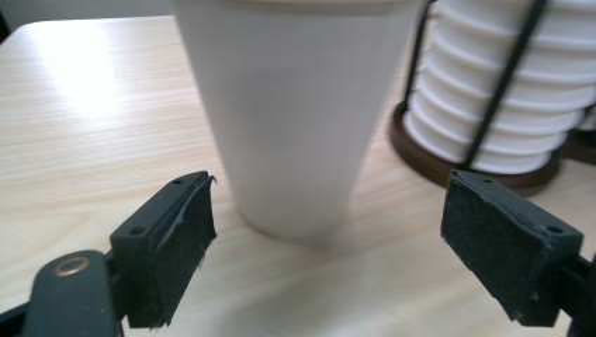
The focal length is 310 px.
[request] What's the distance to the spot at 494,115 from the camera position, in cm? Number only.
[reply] 15.1
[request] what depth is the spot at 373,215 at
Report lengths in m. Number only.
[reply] 0.166
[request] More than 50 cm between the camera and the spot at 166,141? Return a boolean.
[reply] False
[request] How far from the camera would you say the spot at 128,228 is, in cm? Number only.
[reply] 6.7
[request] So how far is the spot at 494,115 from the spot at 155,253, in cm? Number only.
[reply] 16.0
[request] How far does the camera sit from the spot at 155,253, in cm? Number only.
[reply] 6.5
